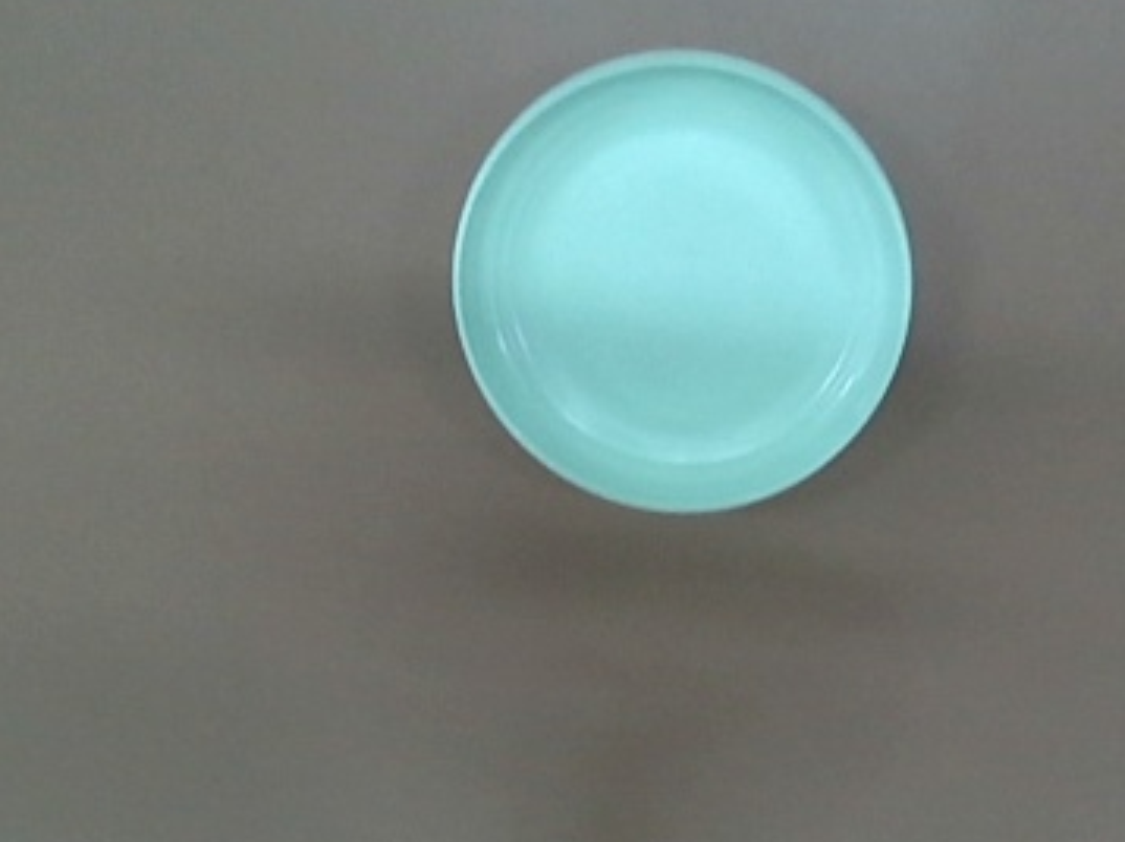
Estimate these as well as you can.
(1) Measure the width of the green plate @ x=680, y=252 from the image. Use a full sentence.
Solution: The true width of the green plate @ x=680, y=252 is 19.8cm.
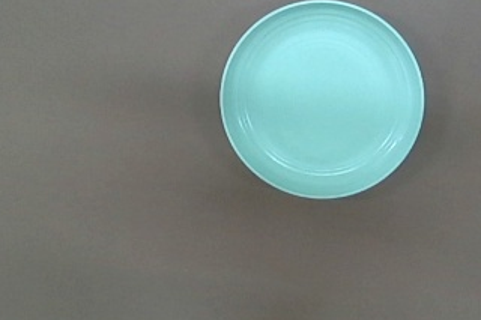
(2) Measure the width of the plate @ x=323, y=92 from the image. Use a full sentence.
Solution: The true width of the plate @ x=323, y=92 is 19.8cm.
